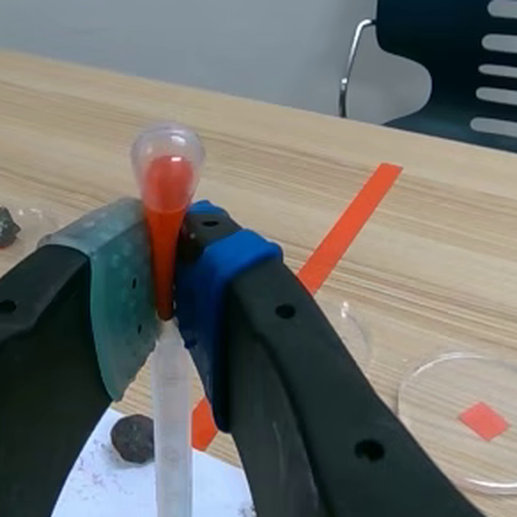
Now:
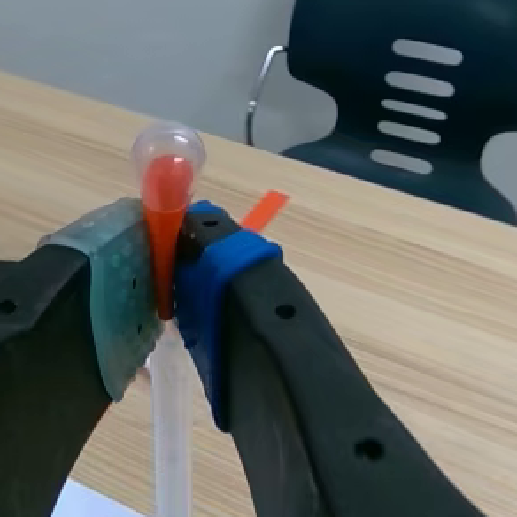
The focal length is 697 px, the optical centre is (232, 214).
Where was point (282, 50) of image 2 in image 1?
[370, 23]
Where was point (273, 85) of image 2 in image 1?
[364, 60]
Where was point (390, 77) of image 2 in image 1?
[486, 40]
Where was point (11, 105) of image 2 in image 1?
[113, 100]
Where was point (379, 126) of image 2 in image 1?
[478, 93]
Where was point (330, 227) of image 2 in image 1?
[448, 196]
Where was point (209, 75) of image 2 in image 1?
[297, 56]
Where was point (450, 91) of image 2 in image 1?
out of view
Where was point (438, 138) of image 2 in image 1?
out of view
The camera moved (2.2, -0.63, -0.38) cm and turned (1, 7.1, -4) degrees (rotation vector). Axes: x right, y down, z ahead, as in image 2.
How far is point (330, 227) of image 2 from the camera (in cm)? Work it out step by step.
Same point in image 1: (448, 196)
Lens distortion: small
Without the rotation = (448, 196) rotated by (-1, -7.1, 4) degrees = (357, 220)
Parallax in x = 357 - 330 = 27 px
Pixels from centre = 357 - 232 = 125 px
Depth = (focal length * move right - pixels from centre * move ahead) / parallax = (697 * 2.2 - 125 * (-0.38)) / 27 = (1533.4 - (-47.5)) / 27 = 1580.9 / 27 = 58.6 cm
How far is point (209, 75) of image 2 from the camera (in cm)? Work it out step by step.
Same point in image 1: (297, 56)
Lens distortion: small
Without the rotation = (297, 56) rotated by (-1, -7.1, 4) degrees = (221, 71)
Parallax in x = 221 - 209 = 12 px
Pixels from centre = 221 - 232 = -11 px
Depth = (focal length * move right - pixels from centre * move ahead) / parallax = (697 * 2.2 - (-11) * (-0.38)) / 12 = (1533.4 - 4.18) / 12 = 1529.22 / 12 = 127.4 cm
